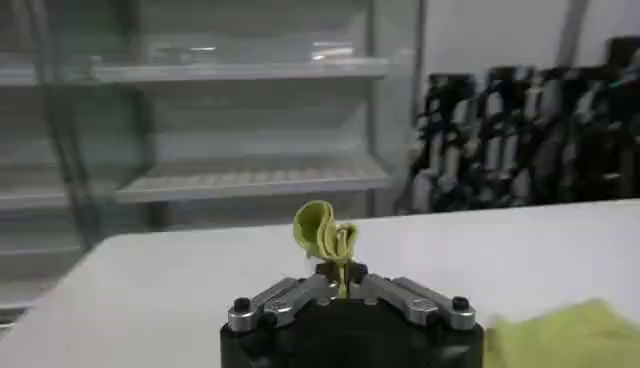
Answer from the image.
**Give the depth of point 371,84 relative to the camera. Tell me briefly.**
Somewhere near 136 cm.

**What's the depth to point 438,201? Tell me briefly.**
Close to 127 cm.

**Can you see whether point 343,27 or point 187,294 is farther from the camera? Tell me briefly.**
That's point 343,27.

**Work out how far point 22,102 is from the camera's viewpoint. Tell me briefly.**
118 cm or so.

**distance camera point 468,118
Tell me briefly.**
It's about 110 cm away.

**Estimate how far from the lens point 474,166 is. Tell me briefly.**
It's roughly 129 cm from the lens.

